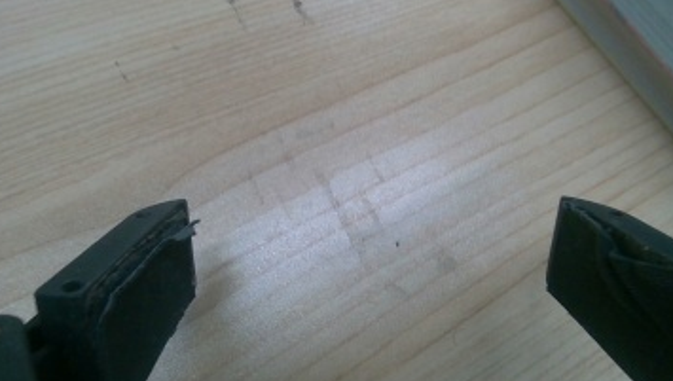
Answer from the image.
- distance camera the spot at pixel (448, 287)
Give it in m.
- 0.117 metres.
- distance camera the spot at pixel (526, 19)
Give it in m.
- 0.154 metres.
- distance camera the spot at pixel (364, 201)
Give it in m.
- 0.123 metres.
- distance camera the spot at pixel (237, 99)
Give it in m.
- 0.130 metres.
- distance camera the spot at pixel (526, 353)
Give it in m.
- 0.113 metres.
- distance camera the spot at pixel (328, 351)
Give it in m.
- 0.108 metres.
